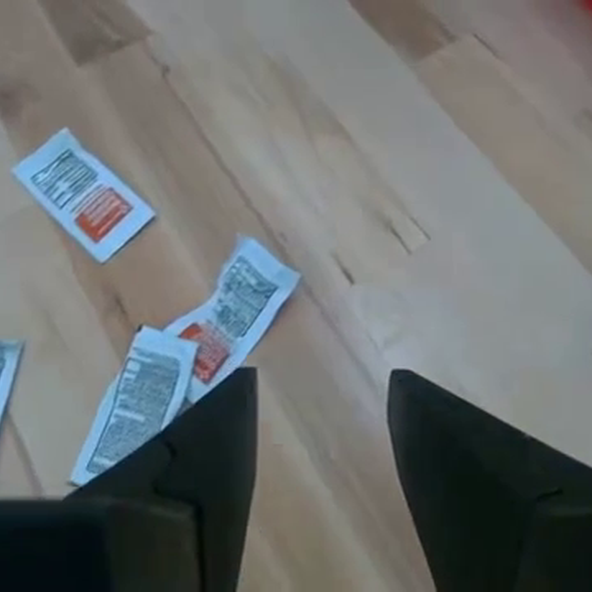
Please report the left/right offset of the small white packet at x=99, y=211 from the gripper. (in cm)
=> left: 8.5
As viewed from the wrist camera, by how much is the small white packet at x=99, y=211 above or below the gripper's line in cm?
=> up: 1.0
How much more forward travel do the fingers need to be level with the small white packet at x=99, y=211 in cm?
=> 12.8
